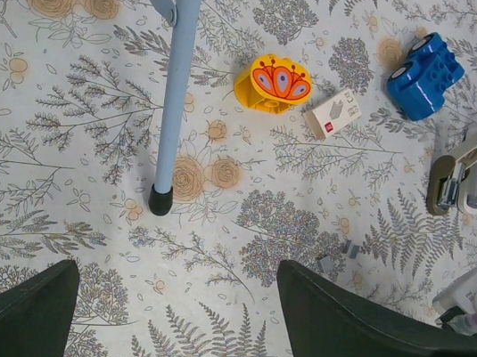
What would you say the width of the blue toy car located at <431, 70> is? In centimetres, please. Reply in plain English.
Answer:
To fit around the blue toy car located at <431, 70>, the fingers should spread 5.4 cm.
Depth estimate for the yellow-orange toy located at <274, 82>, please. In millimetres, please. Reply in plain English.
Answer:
The depth of the yellow-orange toy located at <274, 82> is 334 mm.
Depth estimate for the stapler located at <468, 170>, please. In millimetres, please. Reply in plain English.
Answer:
The camera sees the stapler located at <468, 170> at a depth of 438 mm.
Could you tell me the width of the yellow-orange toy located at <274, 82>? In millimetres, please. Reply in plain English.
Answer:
Side to side, the width of the yellow-orange toy located at <274, 82> is about 46 mm.
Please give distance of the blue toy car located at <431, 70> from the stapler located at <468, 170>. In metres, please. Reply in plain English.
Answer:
The distance separating the blue toy car located at <431, 70> and the stapler located at <468, 170> is roughly 0.130 m.
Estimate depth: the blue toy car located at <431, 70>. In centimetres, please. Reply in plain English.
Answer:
The range from the camera to the blue toy car located at <431, 70> is 39.1 cm.
